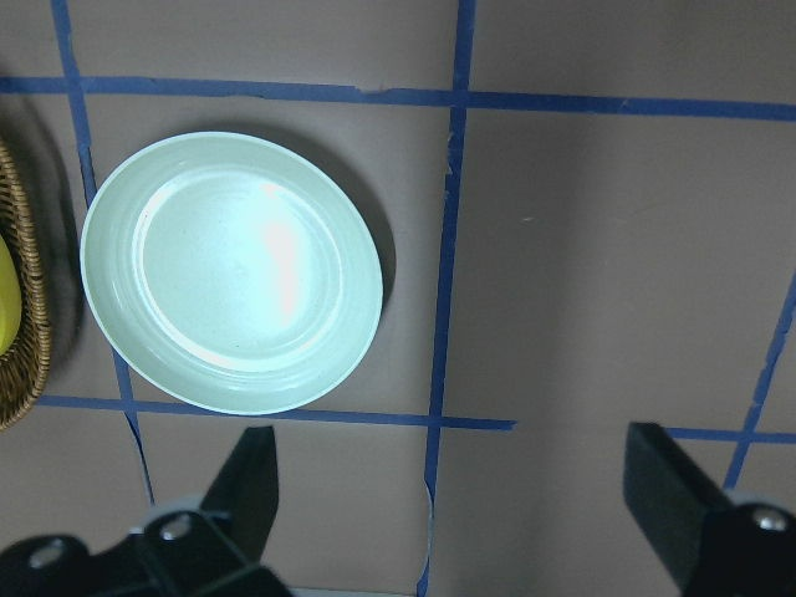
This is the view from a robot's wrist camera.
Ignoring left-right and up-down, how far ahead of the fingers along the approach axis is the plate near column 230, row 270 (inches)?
About 9.4 inches.
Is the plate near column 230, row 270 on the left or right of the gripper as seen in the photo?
Left.
